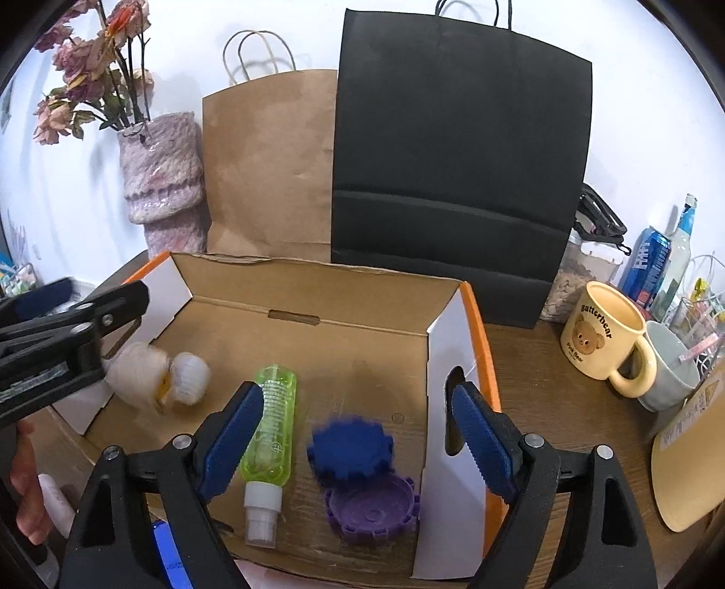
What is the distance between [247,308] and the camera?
29.4 cm

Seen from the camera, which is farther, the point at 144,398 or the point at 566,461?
the point at 144,398

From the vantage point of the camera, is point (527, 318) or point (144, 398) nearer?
point (144, 398)

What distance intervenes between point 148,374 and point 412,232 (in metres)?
0.274

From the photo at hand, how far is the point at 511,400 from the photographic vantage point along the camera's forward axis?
8.34 inches

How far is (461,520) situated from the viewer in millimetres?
100

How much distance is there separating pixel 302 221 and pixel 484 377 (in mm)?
258

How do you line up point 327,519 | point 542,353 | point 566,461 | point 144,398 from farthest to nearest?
1. point 542,353
2. point 144,398
3. point 327,519
4. point 566,461

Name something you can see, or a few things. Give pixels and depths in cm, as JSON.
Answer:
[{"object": "orange-edged cardboard box", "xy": [317, 290], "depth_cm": 26.5}]

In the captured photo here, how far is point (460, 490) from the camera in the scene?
116mm

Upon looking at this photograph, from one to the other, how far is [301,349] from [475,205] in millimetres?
214

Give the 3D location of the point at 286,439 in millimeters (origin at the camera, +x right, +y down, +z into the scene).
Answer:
(-45, 83, 156)

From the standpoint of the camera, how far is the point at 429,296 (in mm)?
247

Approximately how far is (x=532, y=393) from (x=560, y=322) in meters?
0.143

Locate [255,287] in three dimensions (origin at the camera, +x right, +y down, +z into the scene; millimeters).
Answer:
(-109, -21, 278)

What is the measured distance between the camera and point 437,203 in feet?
0.795

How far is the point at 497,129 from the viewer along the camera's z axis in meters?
0.189

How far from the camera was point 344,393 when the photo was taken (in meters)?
0.217
